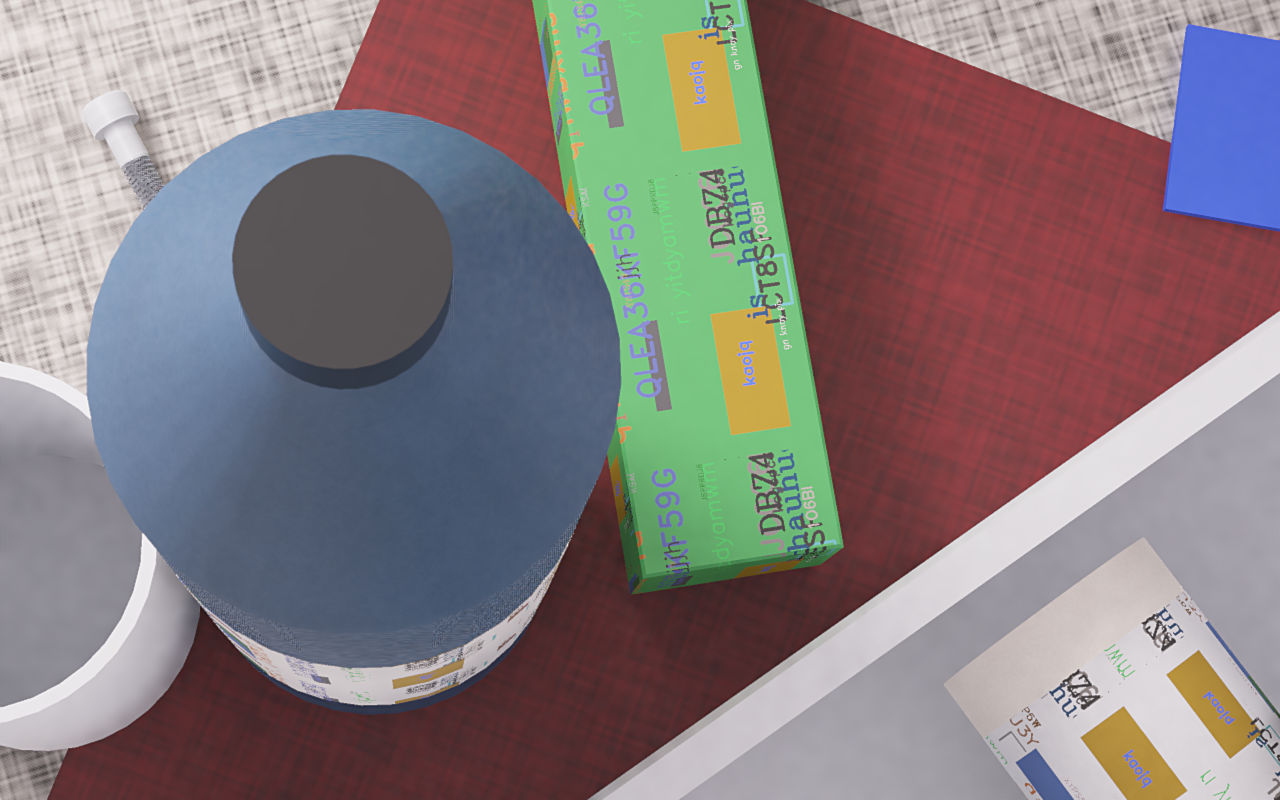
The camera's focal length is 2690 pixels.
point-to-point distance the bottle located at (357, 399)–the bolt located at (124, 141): 12.2 in
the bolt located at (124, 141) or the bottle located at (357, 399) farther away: the bolt
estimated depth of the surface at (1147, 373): 27.4 in
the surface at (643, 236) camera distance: 25.6 in
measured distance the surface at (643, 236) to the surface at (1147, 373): 5.6 in
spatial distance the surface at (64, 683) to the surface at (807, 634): 8.1 in
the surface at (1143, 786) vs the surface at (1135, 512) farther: the surface at (1135, 512)
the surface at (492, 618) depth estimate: 19.4 in
